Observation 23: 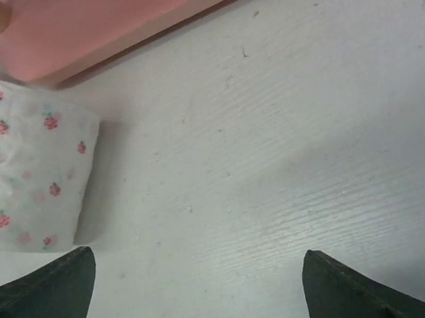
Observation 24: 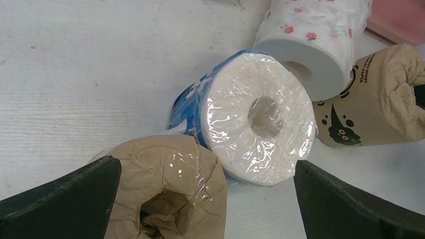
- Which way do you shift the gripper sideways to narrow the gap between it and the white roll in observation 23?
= left
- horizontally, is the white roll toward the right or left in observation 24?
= right
